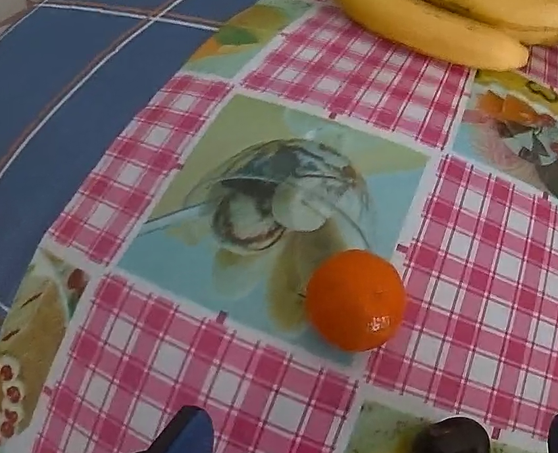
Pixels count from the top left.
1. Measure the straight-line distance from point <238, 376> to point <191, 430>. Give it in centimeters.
Roughly 6.2 cm.
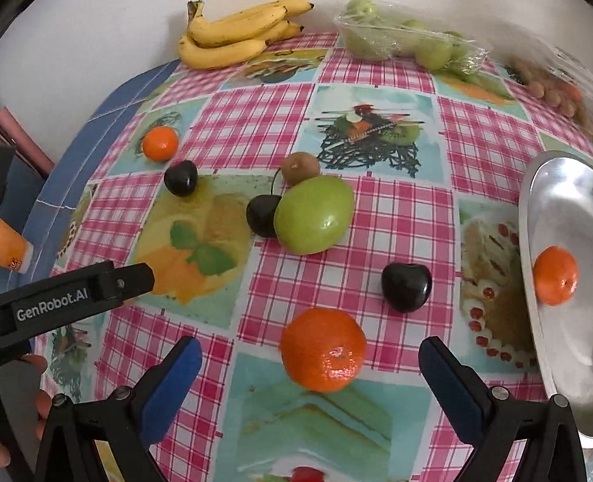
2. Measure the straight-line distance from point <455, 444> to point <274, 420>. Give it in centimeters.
Roughly 10.9 cm.
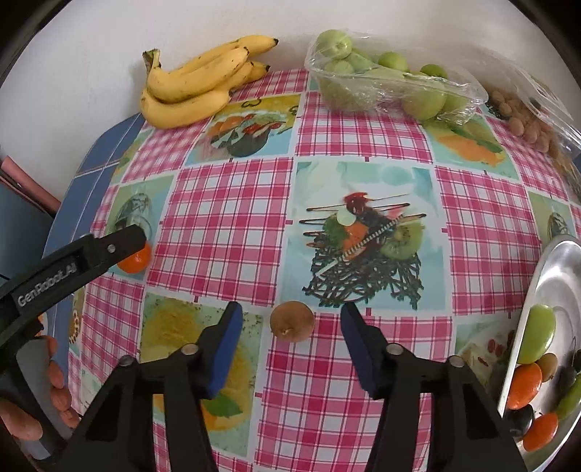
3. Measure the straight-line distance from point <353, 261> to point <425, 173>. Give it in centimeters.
Roughly 10.3 cm.
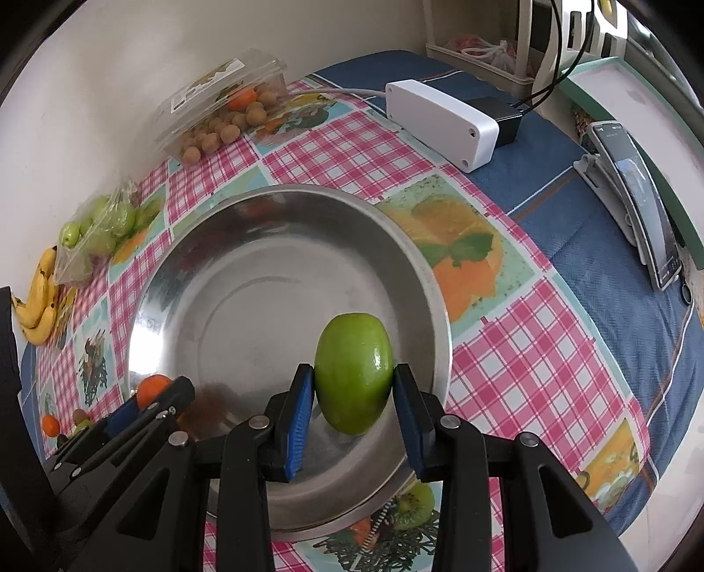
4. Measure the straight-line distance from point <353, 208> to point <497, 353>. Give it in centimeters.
Roughly 12.9 cm.
